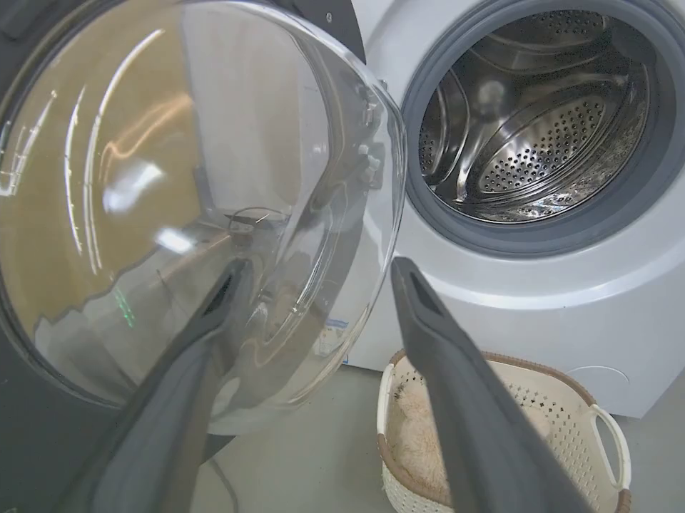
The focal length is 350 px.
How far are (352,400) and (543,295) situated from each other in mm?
383

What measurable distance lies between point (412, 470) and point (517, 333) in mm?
261

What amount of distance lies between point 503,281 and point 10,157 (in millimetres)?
558

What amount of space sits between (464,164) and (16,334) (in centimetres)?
83.3

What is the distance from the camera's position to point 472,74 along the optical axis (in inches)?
28.25

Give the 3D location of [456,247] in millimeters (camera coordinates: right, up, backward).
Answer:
(169, 13, -524)

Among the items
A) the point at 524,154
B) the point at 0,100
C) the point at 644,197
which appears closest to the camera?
the point at 0,100

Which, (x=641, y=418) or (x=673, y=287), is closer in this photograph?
(x=673, y=287)

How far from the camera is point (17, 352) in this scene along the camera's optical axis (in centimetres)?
16.1

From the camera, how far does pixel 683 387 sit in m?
0.688

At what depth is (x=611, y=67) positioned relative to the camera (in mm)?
632

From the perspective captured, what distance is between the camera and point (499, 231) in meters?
0.518

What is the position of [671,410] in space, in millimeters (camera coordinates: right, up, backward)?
(619, -290, -651)

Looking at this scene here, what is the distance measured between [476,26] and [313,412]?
0.638m

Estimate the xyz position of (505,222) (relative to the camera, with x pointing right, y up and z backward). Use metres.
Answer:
(0.243, 0.050, -0.526)

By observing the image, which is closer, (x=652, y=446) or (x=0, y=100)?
(x=0, y=100)

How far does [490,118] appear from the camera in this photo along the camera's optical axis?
0.754 metres

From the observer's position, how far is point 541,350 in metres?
0.568

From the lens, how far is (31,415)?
0.174 metres

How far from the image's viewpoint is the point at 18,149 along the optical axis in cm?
14.3

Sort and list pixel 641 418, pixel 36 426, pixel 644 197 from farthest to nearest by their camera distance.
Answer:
1. pixel 641 418
2. pixel 644 197
3. pixel 36 426

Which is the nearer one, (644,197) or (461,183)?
(644,197)

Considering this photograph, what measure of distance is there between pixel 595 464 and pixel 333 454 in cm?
37.3
